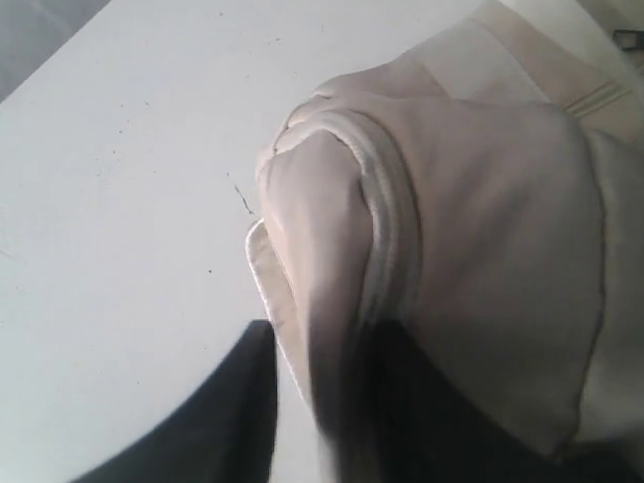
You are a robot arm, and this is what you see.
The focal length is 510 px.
Q1. the depth at the point at (97, 88), in centimeters?
A1. The picture puts the point at (97, 88) at a depth of 46.7 cm.

Q2. Where in the image do you see a white table, and how far from the camera (in centimeters)? Don't guess: give "can't see it" if it isn't shown.
A2. (112, 203), 43.1 cm

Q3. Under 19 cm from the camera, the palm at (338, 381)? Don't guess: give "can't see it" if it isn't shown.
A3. can't see it

